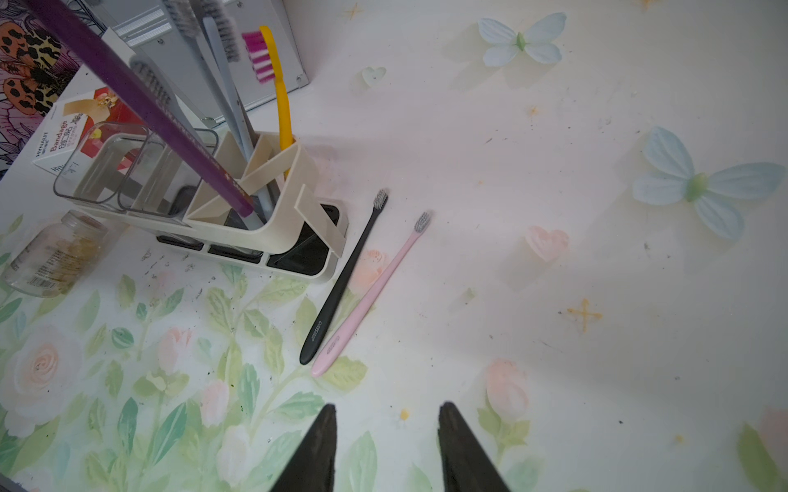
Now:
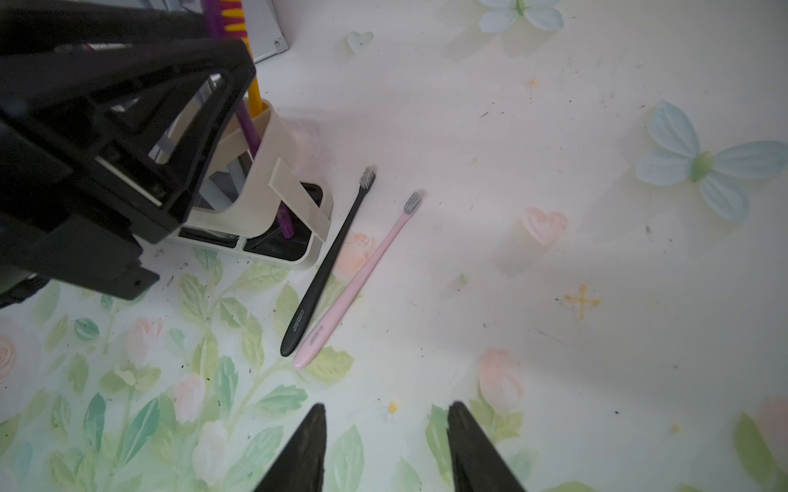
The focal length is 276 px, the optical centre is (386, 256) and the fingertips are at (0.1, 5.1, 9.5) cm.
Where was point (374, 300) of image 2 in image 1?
[387, 312]
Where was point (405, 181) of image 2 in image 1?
[415, 202]
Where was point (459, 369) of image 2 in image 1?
[467, 378]
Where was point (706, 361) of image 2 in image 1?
[706, 373]
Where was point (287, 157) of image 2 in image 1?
[310, 183]
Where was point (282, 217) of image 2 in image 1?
[303, 236]
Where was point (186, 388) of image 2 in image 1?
[212, 393]
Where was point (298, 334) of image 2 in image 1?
[316, 344]
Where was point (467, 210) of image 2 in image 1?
[473, 228]
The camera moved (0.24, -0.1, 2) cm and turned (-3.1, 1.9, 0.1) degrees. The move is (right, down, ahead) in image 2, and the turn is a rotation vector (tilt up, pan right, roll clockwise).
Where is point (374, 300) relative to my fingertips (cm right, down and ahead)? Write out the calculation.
Match in image 1: (387, 312)
Lens distortion: small
Corrected for the turn = (387, 312) rotated by (3.1, -1.9, -0.1) degrees = (378, 297)
Shift in x = 378 - 374 = 4 px, too small to triangulate
Depth ≈ 25.2 cm
Right of the camera ≈ -1.1 cm
Down from the camera ≈ 3.7 cm
Offset = (right, down, depth) - fingertips = (-1.1, 3.7, 25.2) - (0.1, 5.1, 9.5) = (-1.2, -1.4, 15.7) cm
Would the fingertips close on that exact spot? no
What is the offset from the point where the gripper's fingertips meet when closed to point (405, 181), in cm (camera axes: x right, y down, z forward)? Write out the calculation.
Match in image 1: (415, 202)
Lens distortion: small
Corrected for the turn = (415, 202) rotated by (3.1, -1.9, -0.1) degrees = (406, 186)
Shift in y = 186 - 181 = 5 px, too small to triangulate
Depth ≈ 28.1 cm
Right of the camera ≈ 1.9 cm
Down from the camera ≈ -7.2 cm
Offset = (right, down, depth) - fingertips = (1.9, -7.2, 28.1) - (0.1, 5.1, 9.5) = (1.8, -12.3, 18.6) cm
Would the fingertips close on that exact spot? no
